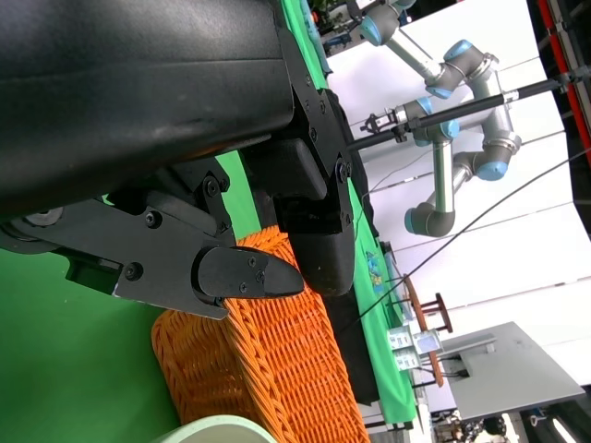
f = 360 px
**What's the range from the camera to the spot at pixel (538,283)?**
1884 millimeters

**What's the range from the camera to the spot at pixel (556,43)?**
3809 millimeters

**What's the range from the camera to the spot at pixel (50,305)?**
192 millimeters

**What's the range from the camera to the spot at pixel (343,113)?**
1323 millimeters

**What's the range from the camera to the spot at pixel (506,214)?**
1956 millimeters

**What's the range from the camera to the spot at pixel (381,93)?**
1948 millimeters

